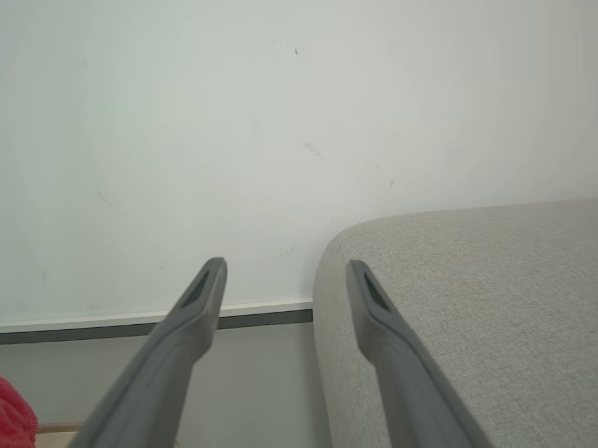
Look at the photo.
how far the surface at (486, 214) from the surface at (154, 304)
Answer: 71.9 cm.
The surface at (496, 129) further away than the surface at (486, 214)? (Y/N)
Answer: Y.
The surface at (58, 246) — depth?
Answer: 63.2 cm.
